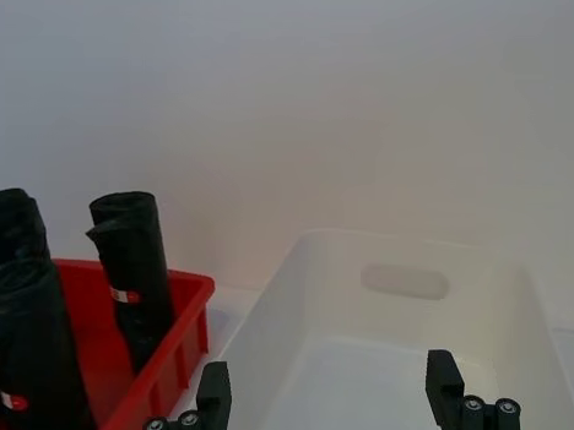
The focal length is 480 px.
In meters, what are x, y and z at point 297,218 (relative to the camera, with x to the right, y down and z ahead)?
(0.011, 0.004, 0.504)

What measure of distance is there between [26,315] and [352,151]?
0.304 m

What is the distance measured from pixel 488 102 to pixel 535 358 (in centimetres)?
21.9

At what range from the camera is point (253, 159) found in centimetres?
48.7

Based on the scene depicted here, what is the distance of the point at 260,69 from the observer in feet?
1.470

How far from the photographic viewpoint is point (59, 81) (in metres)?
0.502

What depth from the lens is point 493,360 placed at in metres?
0.401

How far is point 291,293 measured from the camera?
0.403m

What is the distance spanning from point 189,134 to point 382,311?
0.257m

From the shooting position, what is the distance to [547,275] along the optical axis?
46.2 centimetres

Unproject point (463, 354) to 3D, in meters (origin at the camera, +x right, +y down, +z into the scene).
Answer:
(0.158, 0.125, 0.421)

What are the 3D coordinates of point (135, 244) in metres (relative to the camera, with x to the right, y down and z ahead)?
(-0.110, 0.021, 0.359)

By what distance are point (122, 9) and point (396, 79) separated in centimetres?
26.1

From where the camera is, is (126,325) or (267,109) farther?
(267,109)

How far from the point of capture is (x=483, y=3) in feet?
1.252

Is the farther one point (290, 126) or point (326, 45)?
point (290, 126)

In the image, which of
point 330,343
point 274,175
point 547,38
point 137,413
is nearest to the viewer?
point 137,413

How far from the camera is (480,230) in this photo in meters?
0.460

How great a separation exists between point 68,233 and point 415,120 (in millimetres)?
416

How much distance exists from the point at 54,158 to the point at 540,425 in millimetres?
519

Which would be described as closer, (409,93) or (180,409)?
(180,409)

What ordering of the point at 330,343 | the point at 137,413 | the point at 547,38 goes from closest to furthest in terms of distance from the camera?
the point at 137,413 < the point at 547,38 < the point at 330,343

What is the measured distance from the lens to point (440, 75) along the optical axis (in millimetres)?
412
